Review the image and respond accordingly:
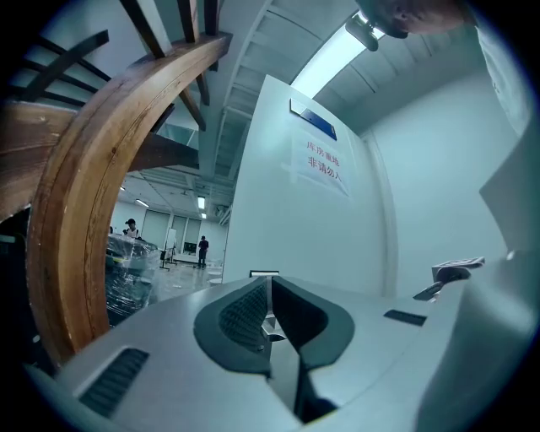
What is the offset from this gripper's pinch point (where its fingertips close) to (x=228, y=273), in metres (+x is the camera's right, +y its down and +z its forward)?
(-0.096, 0.069, 0.136)

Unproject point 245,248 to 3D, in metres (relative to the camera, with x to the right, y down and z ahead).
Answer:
(-0.056, 0.073, 0.273)

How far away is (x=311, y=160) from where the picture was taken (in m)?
0.427

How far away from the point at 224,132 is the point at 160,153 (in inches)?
45.57

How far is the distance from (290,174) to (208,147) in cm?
159.8

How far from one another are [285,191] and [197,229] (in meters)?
4.770

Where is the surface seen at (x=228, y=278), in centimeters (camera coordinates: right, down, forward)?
(-8.8, 13.3, 24.4)

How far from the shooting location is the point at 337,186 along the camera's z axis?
18.39 inches

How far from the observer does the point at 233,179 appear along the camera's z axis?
2.299 m

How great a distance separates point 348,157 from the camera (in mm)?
577

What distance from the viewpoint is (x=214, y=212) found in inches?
169.25

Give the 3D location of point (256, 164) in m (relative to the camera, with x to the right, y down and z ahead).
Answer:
(-0.036, -0.135, 0.325)

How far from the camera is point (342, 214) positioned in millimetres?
448

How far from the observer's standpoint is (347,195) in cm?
49.0

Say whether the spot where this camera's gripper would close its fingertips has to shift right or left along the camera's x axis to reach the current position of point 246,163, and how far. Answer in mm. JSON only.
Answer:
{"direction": "left", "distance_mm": 69}

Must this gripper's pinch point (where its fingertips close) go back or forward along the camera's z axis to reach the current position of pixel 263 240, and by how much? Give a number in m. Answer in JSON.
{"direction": "forward", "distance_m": 0.185}

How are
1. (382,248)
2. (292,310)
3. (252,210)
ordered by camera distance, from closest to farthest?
(292,310) < (252,210) < (382,248)

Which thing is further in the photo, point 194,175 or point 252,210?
point 194,175

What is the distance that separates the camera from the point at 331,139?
53.3 centimetres

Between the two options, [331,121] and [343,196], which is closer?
[343,196]

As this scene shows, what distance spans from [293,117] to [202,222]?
15.097ft

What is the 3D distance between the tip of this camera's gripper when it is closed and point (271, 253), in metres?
0.191

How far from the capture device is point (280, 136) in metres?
0.386

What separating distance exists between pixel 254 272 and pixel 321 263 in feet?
0.710

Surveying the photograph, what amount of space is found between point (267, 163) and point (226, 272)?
295 millimetres

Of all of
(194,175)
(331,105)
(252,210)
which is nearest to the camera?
(252,210)

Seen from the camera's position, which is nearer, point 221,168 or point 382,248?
point 382,248
